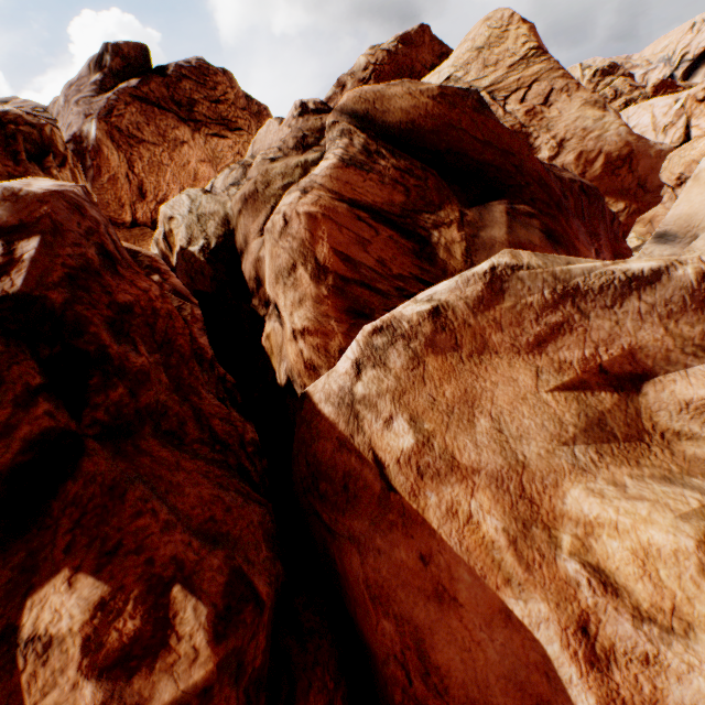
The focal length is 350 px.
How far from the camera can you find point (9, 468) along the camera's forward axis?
2803 mm

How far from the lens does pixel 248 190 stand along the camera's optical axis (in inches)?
424

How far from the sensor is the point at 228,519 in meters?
3.79

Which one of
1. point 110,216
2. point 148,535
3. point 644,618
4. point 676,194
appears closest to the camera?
point 148,535

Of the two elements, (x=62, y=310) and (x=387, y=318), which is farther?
(x=387, y=318)

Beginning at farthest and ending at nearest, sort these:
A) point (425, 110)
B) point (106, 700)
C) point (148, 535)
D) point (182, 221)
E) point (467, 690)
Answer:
1. point (182, 221)
2. point (425, 110)
3. point (467, 690)
4. point (148, 535)
5. point (106, 700)

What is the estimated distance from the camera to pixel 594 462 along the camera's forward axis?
3838mm

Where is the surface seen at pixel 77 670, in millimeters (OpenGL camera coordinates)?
(-1809, -2092, -2320)

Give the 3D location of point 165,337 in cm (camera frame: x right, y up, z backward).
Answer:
(-272, 22, -514)

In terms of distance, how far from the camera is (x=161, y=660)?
2426mm

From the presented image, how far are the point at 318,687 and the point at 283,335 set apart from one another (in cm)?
651

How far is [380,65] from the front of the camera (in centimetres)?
5138

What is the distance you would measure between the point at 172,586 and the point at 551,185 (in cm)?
1209

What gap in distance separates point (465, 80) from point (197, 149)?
88.6ft

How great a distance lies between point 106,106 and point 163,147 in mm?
4151

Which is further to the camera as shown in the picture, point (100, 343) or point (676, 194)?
point (676, 194)

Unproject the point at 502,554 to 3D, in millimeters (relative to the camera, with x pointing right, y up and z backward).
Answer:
(1625, -2184, -3809)

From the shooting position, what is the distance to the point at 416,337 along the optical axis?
4727 millimetres

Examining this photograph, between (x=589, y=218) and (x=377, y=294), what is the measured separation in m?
9.80

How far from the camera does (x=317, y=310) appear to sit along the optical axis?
7.08 m

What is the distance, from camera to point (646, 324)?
373cm

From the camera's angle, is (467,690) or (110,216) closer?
(467,690)

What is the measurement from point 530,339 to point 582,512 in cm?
197
